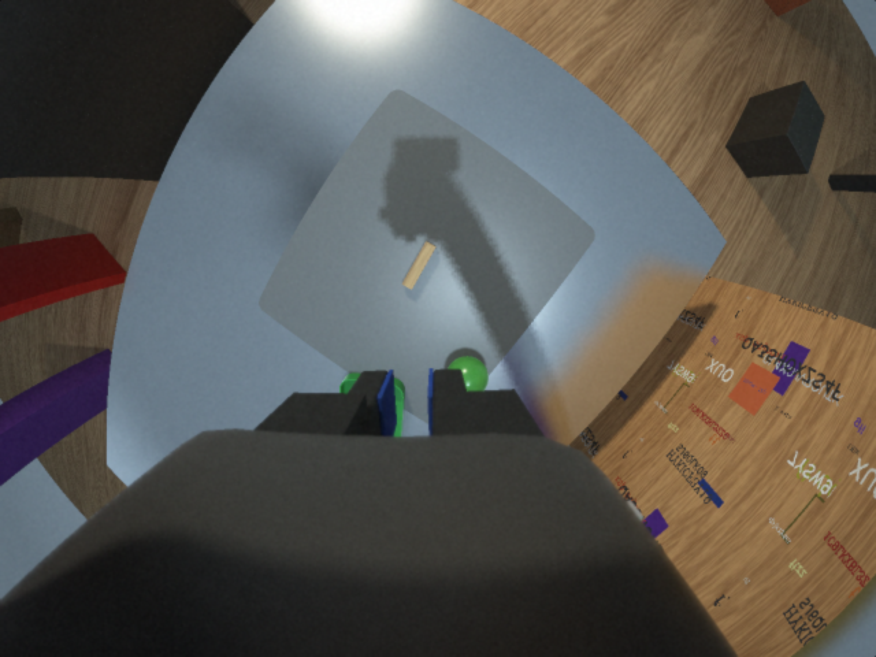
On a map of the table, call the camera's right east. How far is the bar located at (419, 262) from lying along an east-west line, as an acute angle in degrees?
60°
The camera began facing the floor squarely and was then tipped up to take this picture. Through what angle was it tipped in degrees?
16°
